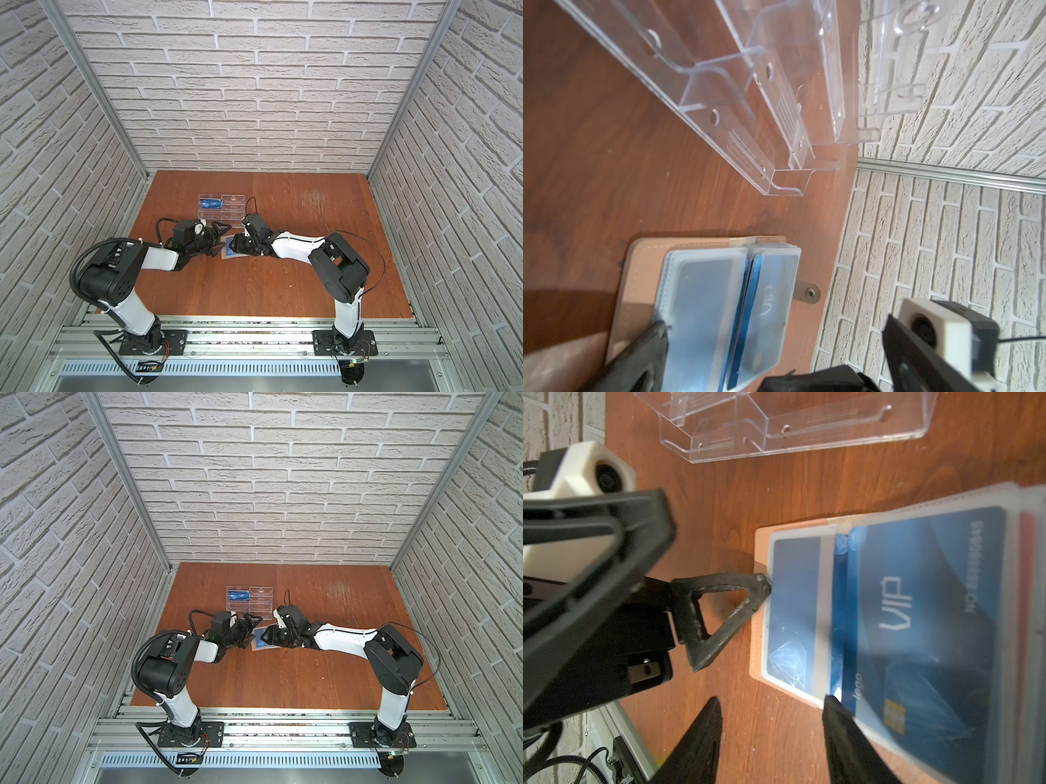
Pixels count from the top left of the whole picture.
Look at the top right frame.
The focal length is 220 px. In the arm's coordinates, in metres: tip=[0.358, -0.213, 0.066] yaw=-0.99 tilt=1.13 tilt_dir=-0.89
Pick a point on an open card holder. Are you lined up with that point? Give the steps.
Open card holder: at (642, 272)
Spot straight below the gripper: (701, 293)
Gap right in the image ~ -0.021 m
Gap up in the image ~ 0.025 m
Image right, in the arm's axes = (cos(yaw), sin(yaw)) = (cos(-0.99), sin(-0.99)) = (0.549, -0.836)
Image up, in the arm's axes = (-sin(yaw), cos(yaw)) = (0.836, 0.549)
Move = gap right * image right + gap up * image up = -0.021 * (0.549, -0.836) + 0.025 * (0.836, 0.549) = (0.009, 0.031) m
Target = tip + move = (0.358, -0.213) + (0.009, 0.031) = (0.367, -0.182) m
Distance to move = sqrt(0.009**2 + 0.031**2) = 0.032 m
Lined up (within 0.02 m)? 0.032 >= 0.02, so no
